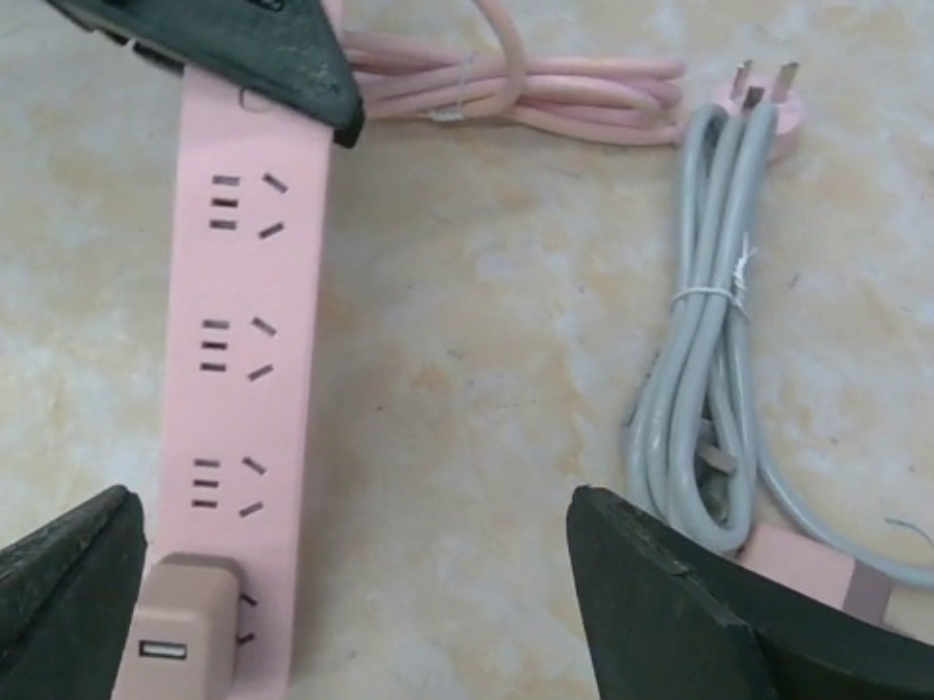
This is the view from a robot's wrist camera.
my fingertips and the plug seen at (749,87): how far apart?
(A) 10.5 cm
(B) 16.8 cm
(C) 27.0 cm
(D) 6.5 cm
C
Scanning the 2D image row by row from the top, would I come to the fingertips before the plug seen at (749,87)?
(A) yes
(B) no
B
